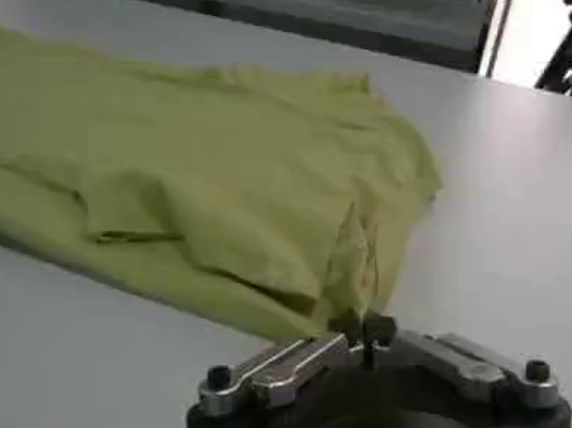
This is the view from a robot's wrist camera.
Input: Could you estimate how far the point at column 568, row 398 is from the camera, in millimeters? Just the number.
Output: 203
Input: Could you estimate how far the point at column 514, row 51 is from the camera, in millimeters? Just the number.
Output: 1382
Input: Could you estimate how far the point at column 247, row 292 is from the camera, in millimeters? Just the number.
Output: 244
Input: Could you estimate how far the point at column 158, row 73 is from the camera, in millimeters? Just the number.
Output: 502
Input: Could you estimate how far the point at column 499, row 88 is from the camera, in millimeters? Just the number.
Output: 551
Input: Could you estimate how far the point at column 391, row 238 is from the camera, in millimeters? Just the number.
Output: 295
